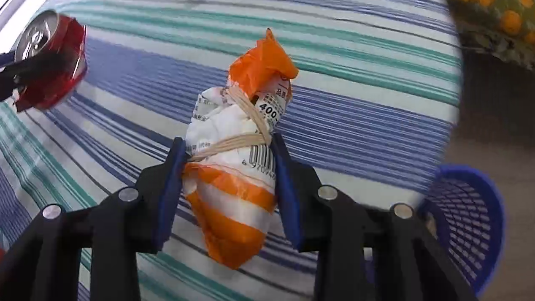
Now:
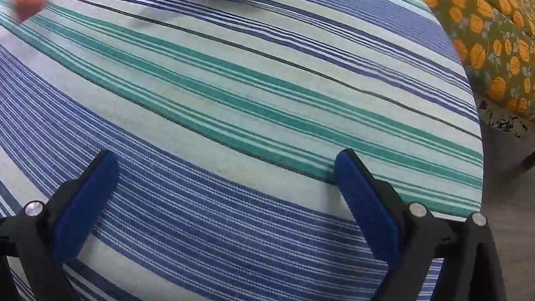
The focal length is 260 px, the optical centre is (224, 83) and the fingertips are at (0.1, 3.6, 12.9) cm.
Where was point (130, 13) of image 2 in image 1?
[182, 0]
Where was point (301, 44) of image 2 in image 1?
out of view
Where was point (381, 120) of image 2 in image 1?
[353, 35]
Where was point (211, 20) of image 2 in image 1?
out of view
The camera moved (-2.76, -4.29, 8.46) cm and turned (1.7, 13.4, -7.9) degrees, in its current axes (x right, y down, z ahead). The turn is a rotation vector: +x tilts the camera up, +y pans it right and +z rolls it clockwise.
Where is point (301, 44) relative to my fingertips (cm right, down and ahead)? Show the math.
In image 1: out of view, so can't triangulate
Estimated depth: about 16.3 cm
Right of the camera: about 5.0 cm
Down from the camera: about -2.6 cm
From the fingertips = (right, down, depth) - fingertips = (5.0, -2.6, 16.3) - (0.1, 3.6, 12.9) = (4.9, -6.2, 3.4) cm
Would closing now pinch that exact spot? no
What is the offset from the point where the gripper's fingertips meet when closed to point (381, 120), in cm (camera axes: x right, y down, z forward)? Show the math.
In image 1: (353, 35)
Lens distortion: large, but it has little effect on this depth
With the camera's turn undone = (353, 35) rotated by (-1.7, -13.4, 7.9) degrees = (288, 59)
Disparity in x = 288 - 381 = -93 px
Pixels from centre = 288 - 224 = 64 px
Depth = (focal length * move right - pixels from centre * move ahead) / disparity = (260 * (-2.76) - 64 * 8.46) / (-93) = (-717.6 - 541.44) / (-93) = -1259.04 / (-93) = 13.5 cm
Right of the camera: about 9.4 cm
Down from the camera: about 2.2 cm
From the fingertips = (right, down, depth) - fingertips = (9.4, 2.2, 13.5) - (0.1, 3.6, 12.9) = (9.3, -1.4, 0.6) cm
Would closing now pinch that exact spot? no
